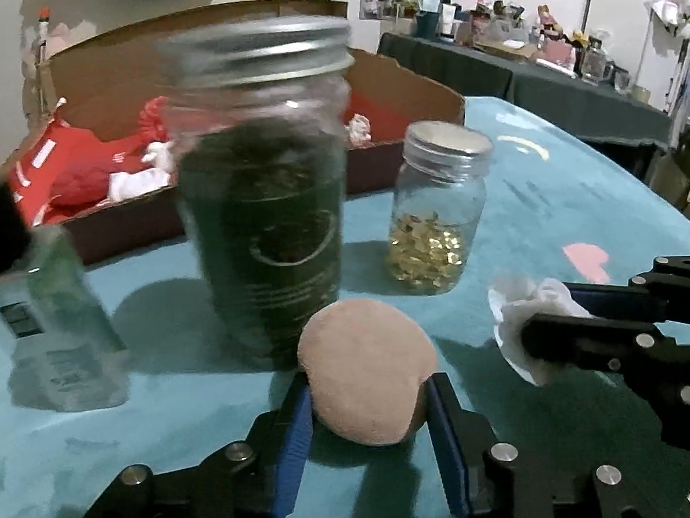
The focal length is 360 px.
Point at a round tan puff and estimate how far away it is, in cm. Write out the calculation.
Pixel: (367, 360)
Edge pixels: (298, 355), (422, 385)
Size in the image = sqrt((422 - 298)**2 + (385 - 355)**2) = 128 px
Real size ~ 4.3 cm
Depth = focal length * real size / size in the image = 360 * 4.3 / 128 = 12.1 cm
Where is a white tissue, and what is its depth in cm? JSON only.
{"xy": [515, 297], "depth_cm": 13.5}
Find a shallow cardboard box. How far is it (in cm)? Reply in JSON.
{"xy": [105, 77], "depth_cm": 26.6}
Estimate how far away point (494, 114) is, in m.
0.451
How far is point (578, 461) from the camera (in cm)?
12.0
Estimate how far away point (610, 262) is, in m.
0.221
